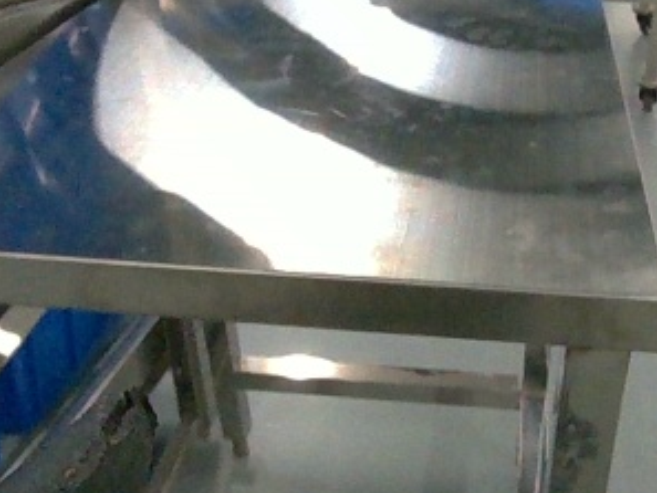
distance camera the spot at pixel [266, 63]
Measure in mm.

It's 817mm away.

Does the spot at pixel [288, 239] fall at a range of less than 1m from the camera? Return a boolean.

true

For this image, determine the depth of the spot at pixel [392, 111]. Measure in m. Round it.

That's 0.71m.

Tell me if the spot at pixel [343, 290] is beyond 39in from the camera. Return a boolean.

false

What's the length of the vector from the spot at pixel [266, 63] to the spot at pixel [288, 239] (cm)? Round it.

My estimate is 32cm.

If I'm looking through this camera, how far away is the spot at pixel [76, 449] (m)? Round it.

I'd estimate 0.09m.

